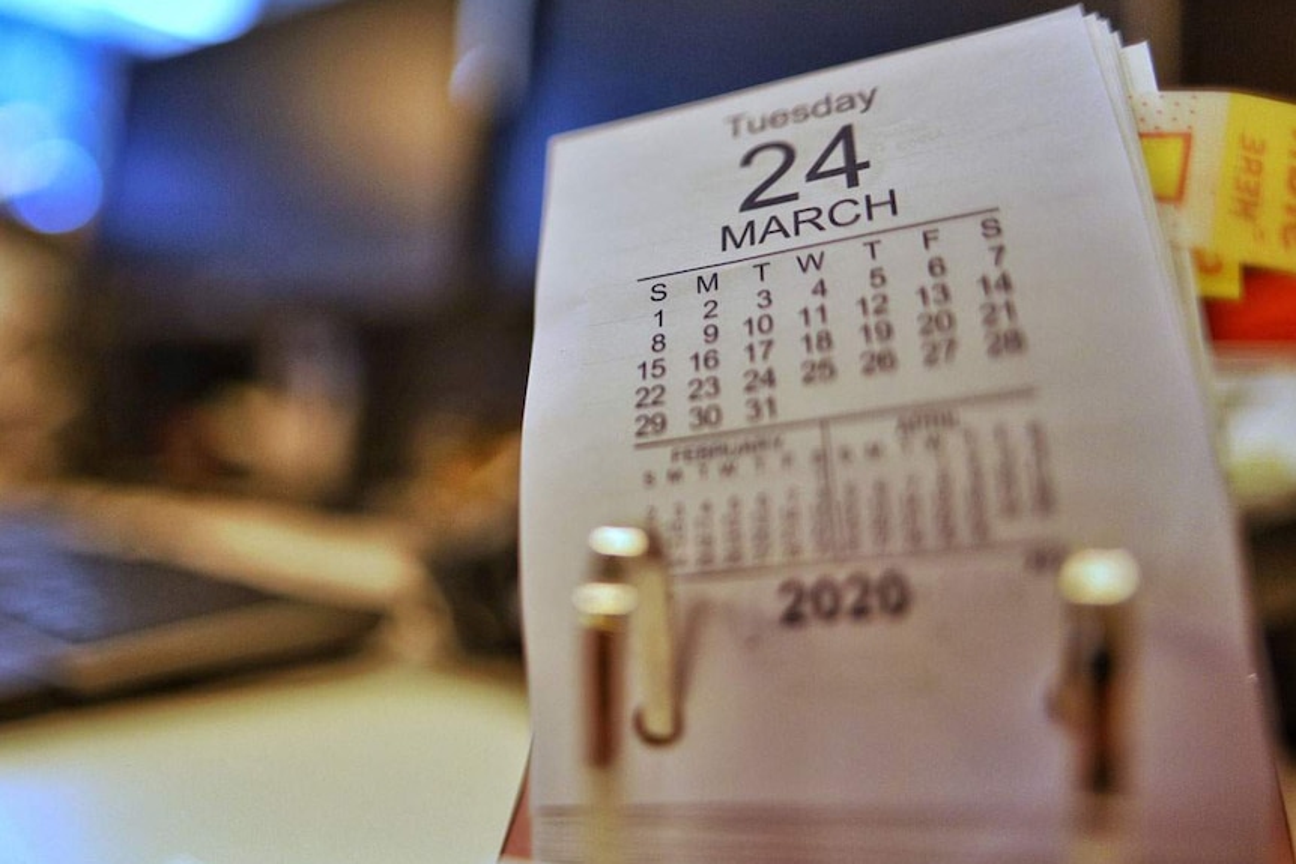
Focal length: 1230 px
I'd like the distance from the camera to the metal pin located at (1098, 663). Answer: 122 millimetres
